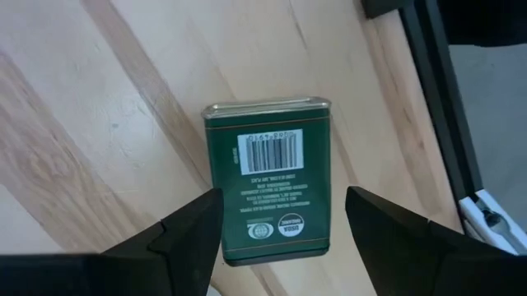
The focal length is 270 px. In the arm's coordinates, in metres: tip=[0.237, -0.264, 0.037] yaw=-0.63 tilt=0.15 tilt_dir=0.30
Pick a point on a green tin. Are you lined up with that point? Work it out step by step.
Green tin: at (268, 135)
Where the gripper would land: (283, 183)
Gap right in the picture ≈ -0.007 m
Gap up in the picture ≈ 0.023 m
Picture right, in the arm's axes = (cos(yaw), sin(yaw)) = (cos(-0.63), sin(-0.63)) = (0.808, -0.589)
Picture up, in the arm's axes = (-sin(yaw), cos(yaw)) = (0.589, 0.808)
Move = gap right · picture right + gap up · picture up = -0.007 · (0.808, -0.589) + 0.023 · (0.589, 0.808) = (0.008, 0.023) m
Goal = tip + move = (0.237, -0.264) + (0.008, 0.023) = (0.245, -0.241) m
Distance to move = √(0.008² + 0.023²) = 0.024 m
Lined up (within 0.02 m)? 0.024 ≥ 0.02, so no
